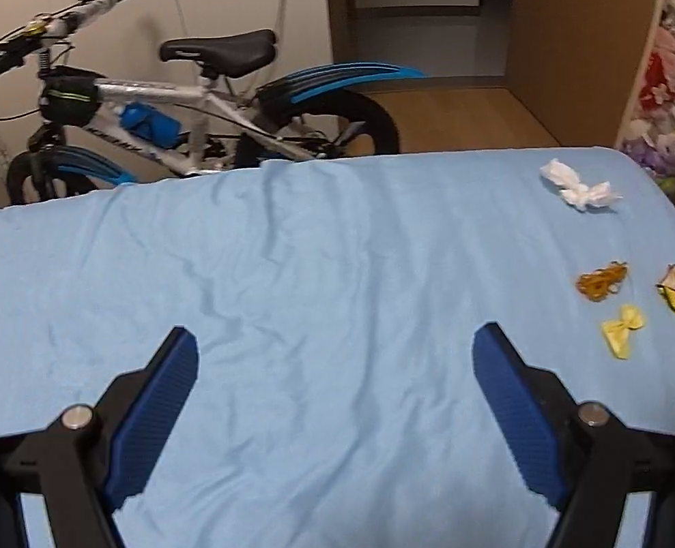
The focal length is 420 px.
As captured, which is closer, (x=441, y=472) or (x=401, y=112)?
(x=441, y=472)

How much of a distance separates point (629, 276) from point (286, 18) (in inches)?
38.93

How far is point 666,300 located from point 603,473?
476mm

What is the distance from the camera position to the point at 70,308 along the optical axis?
46.1cm

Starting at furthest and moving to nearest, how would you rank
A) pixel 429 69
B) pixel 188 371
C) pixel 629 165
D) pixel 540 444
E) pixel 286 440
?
pixel 429 69 → pixel 629 165 → pixel 286 440 → pixel 188 371 → pixel 540 444

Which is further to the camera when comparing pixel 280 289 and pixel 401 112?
pixel 401 112

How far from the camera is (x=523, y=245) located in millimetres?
469

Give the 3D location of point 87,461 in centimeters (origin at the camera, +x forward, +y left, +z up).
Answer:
(6.9, 5.1, -4.1)

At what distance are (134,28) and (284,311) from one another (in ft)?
3.205

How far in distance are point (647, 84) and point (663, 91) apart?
0.163 ft

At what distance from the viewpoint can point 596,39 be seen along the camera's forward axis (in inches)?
37.54

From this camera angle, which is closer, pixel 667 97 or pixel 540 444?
pixel 540 444

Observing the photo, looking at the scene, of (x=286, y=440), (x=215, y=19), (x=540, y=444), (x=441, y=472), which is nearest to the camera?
(x=540, y=444)

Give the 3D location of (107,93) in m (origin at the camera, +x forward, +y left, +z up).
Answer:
(0.744, 0.500, 0.375)

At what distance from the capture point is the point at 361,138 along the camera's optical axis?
1.068 meters

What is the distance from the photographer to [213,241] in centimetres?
51.4

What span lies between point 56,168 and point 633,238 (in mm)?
1171

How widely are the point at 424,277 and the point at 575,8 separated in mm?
1232

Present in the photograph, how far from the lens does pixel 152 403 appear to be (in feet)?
0.293

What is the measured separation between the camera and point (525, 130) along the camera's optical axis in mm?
1470

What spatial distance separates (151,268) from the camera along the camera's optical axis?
1.615 feet

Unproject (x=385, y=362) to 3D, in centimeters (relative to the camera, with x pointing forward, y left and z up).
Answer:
(39.5, -4.6, -8.5)

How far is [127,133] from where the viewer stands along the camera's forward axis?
846mm
